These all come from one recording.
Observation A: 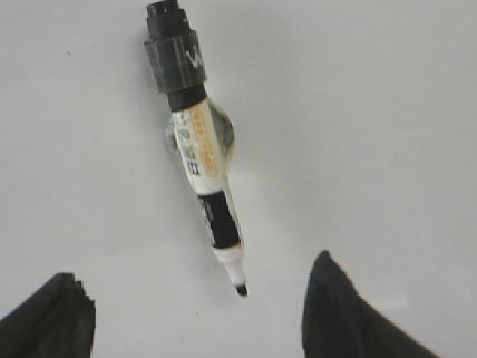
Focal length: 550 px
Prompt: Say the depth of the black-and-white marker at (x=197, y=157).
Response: Approx. 9.1 inches

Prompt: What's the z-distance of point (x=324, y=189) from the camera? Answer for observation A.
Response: Approx. 10.5 inches

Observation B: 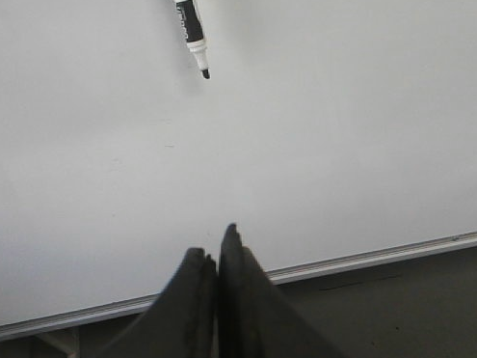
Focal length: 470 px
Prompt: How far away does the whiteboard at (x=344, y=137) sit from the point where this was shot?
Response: Approx. 16.5 inches

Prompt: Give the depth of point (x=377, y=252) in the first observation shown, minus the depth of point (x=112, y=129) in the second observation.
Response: -3.9 inches

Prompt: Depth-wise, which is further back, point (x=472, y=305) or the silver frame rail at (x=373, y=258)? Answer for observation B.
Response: Point (x=472, y=305)

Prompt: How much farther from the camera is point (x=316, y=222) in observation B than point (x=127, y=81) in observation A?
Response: 8.5 inches

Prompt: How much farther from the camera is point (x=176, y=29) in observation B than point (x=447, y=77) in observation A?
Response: 4.0 inches

